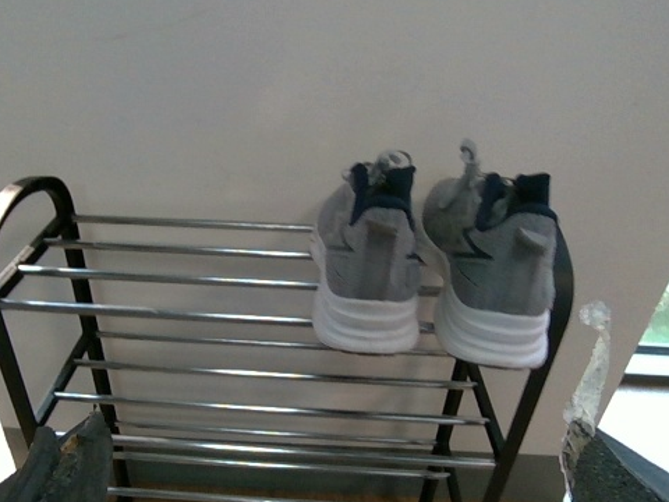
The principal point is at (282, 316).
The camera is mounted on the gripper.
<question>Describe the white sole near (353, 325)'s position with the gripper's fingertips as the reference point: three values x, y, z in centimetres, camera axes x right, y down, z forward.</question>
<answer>(3.9, -1.5, 27.8)</answer>
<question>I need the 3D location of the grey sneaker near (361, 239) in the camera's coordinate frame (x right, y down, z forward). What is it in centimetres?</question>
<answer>(5.2, -5.1, 36.9)</answer>
